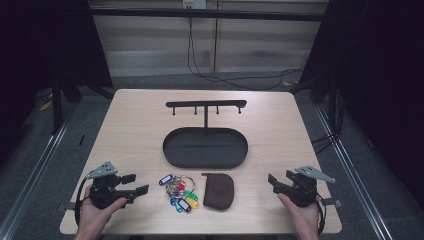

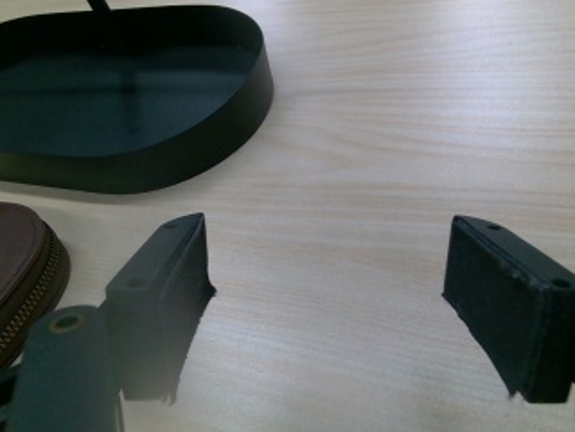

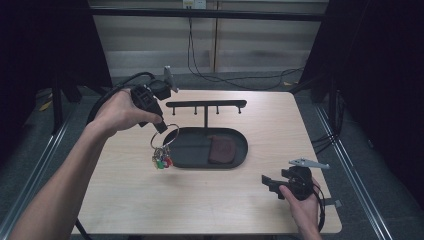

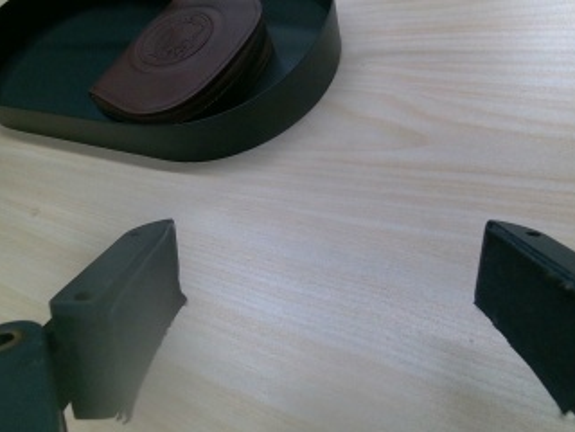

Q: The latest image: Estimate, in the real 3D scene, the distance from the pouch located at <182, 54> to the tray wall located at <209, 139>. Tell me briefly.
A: Best guess: 2 inches.
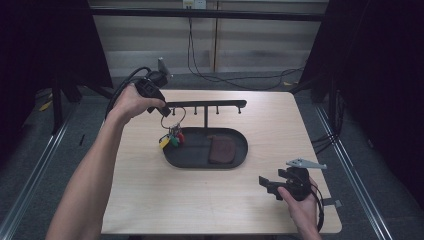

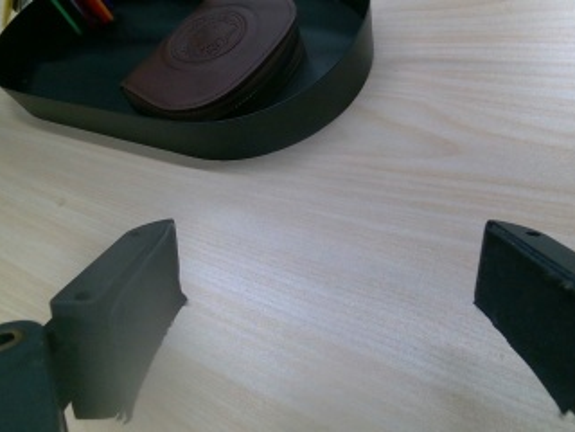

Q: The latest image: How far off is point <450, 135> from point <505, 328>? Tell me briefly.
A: 5 inches or so.
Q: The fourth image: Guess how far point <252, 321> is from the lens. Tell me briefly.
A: About 6 inches.
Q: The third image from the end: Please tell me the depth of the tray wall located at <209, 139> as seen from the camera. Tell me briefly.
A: It's 8 inches away.
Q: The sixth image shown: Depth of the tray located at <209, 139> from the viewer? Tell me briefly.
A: That's 8 inches.
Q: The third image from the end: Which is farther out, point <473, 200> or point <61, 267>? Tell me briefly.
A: My answer is point <61, 267>.
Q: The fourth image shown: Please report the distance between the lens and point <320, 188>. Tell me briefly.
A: Around 7 inches.
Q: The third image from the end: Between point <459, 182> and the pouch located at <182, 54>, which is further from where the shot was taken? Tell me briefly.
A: That would be the pouch located at <182, 54>.
